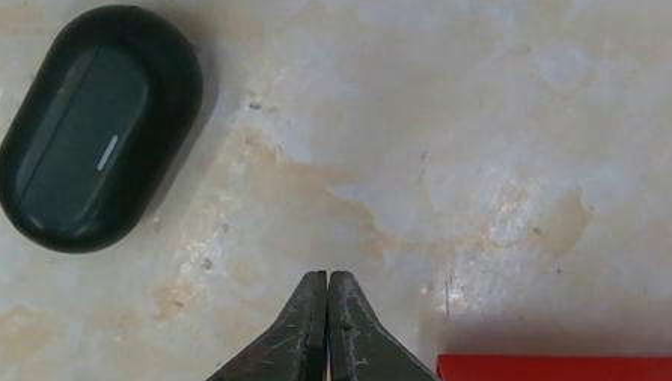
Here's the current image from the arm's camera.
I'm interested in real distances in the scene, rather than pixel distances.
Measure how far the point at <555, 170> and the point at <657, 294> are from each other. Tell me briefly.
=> roughly 4.8 cm
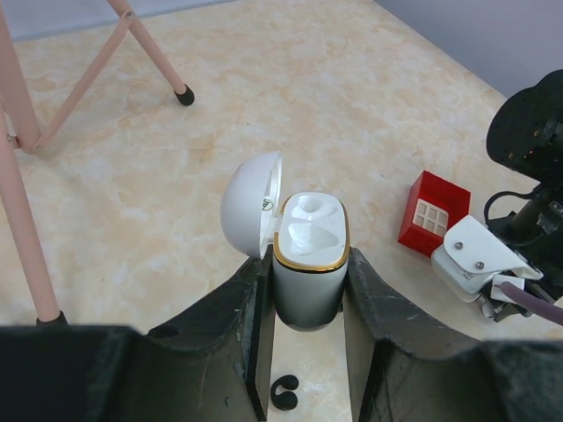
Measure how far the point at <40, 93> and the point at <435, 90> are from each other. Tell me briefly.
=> roughly 56.5 cm
